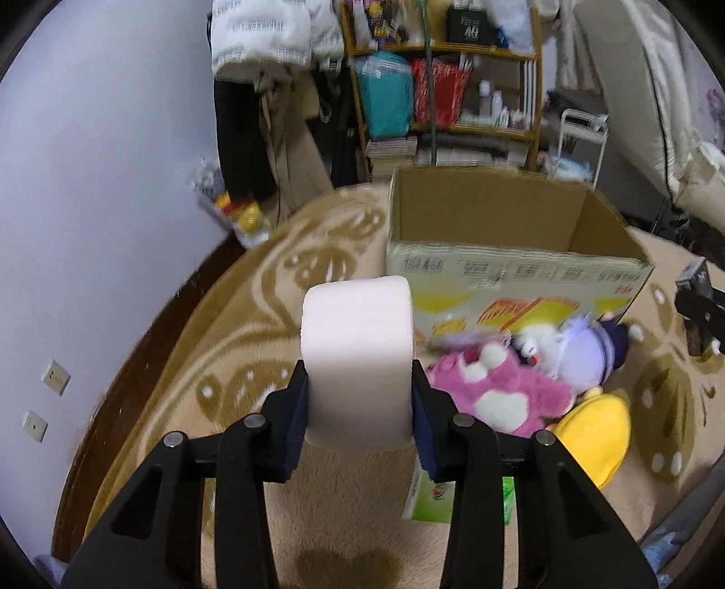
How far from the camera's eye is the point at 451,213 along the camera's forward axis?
0.968ft

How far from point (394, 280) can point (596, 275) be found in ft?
0.560

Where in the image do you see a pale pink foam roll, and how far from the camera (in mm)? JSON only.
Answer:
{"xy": [358, 358], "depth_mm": 103}

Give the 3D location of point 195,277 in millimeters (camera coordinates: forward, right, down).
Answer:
(1025, -676, -76)

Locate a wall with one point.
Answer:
[91,181]

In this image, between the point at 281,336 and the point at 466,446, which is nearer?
the point at 466,446

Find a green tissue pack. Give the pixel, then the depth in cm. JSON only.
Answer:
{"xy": [431, 499], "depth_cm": 13.5}

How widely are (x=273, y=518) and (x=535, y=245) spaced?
0.404 metres

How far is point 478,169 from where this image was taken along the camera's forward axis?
25.3 centimetres

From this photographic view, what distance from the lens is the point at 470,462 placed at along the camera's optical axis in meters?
0.057

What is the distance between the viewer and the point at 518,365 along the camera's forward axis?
0.562ft

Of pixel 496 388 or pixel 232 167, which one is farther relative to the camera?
pixel 232 167

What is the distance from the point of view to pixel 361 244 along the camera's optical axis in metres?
0.387

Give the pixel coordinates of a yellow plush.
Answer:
(594, 431)

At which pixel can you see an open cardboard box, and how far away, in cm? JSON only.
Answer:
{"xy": [508, 267], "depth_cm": 16.7}

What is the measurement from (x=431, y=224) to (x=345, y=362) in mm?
249

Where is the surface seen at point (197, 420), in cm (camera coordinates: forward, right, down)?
(22.9, -16.2, 12.6)

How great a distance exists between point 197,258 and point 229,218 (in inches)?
9.08

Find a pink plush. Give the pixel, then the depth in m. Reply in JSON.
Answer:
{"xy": [494, 399], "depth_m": 0.172}

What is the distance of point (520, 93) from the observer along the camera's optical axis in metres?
0.807

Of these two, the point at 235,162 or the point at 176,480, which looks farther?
the point at 235,162

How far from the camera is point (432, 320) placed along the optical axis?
0.219 meters

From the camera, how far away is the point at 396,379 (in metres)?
0.099
